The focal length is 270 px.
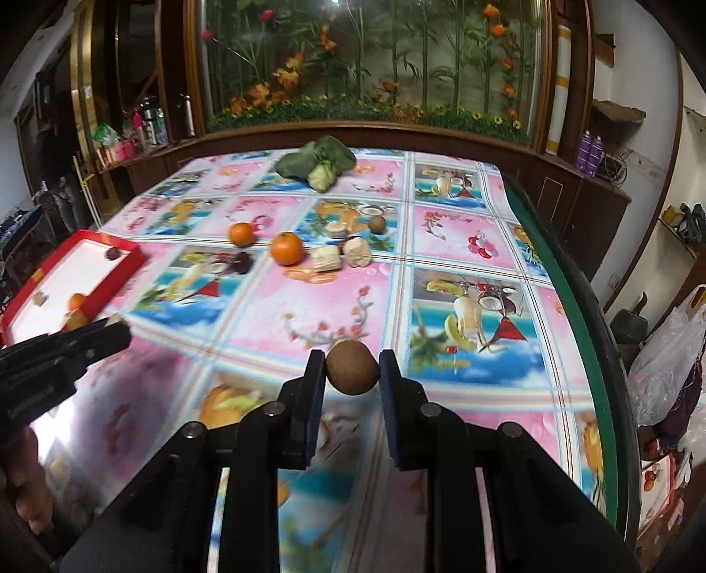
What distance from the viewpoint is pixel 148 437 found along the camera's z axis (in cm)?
13.7

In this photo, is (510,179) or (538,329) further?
(510,179)

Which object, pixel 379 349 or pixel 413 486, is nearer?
pixel 413 486

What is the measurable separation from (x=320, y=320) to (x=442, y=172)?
1.266ft

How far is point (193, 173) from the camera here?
0.543 m

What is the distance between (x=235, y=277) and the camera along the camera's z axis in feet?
0.875

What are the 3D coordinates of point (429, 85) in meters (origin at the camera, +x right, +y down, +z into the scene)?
(0.374, -0.965, 0.965)

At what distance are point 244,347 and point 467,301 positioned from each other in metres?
0.202

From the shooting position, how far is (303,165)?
409 mm

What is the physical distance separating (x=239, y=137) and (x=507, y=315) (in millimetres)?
1446

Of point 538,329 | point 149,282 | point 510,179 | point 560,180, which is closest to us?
point 538,329

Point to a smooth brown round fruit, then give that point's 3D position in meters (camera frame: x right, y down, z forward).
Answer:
(353, 368), at (0.001, 0.031, 0.105)

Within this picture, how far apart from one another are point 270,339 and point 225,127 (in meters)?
1.499

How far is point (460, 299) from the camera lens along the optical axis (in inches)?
9.51

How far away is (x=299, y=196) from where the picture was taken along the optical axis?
0.407 meters

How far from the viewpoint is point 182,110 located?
3.753ft

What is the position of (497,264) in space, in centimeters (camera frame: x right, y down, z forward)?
(17.1, -3.0, 28.1)

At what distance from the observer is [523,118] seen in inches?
35.74
